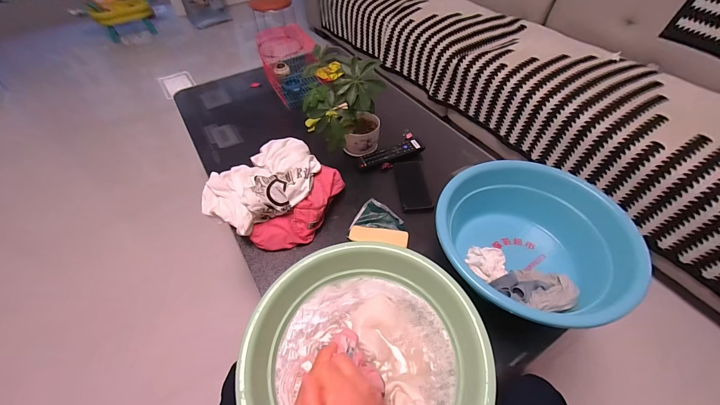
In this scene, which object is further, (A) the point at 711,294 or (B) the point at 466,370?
(A) the point at 711,294

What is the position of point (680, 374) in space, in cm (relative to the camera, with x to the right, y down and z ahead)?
(120.0, 64.4, 115.8)

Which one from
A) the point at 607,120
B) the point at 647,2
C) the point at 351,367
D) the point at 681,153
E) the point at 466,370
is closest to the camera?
the point at 351,367

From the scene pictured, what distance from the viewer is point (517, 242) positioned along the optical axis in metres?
0.684

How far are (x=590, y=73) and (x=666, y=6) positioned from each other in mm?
390

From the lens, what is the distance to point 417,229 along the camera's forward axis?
0.767 m

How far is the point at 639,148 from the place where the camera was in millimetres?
944

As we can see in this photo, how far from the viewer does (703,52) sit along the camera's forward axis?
1.153 m

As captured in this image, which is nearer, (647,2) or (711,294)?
(711,294)

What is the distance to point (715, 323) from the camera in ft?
3.255

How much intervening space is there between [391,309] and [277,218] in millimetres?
324

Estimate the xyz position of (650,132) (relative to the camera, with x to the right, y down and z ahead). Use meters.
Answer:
(0.894, -0.216, 0.951)

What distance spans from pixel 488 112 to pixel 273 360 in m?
1.275

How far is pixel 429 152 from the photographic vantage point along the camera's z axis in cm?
92.0

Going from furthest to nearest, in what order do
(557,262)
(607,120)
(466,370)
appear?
(607,120) → (557,262) → (466,370)

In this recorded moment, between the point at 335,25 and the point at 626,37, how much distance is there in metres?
1.573

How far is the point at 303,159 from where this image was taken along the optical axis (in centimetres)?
73.1

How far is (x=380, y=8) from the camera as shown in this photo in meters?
1.727

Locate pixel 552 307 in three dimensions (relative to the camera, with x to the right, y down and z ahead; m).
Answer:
(0.340, 0.185, 0.545)

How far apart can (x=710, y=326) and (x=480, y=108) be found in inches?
42.86

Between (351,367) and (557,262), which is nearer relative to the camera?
(351,367)

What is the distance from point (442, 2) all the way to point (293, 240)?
159.1 centimetres

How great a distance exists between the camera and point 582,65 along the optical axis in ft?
3.899
